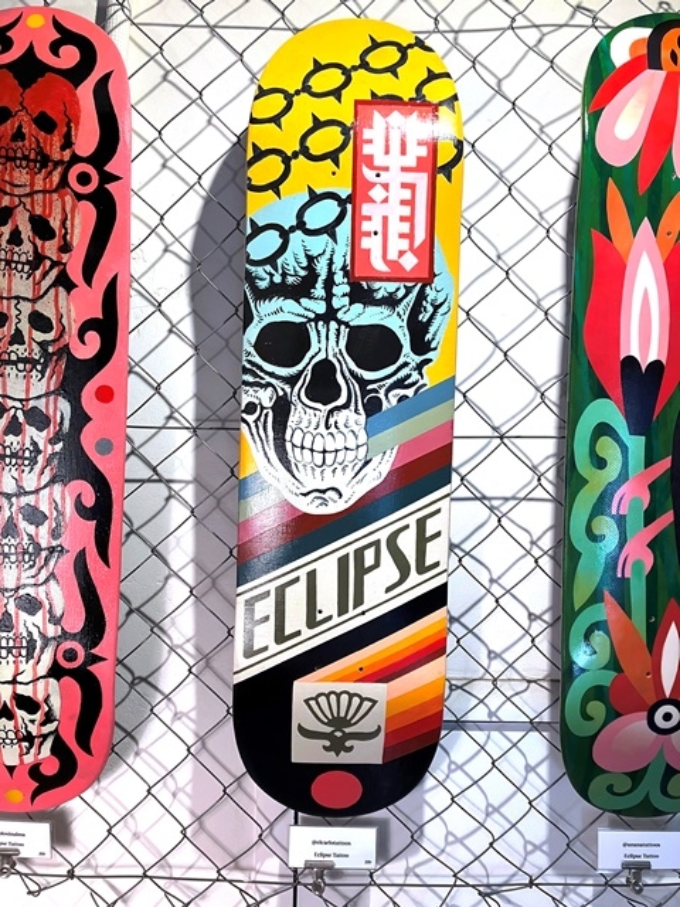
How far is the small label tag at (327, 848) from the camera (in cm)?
75.0
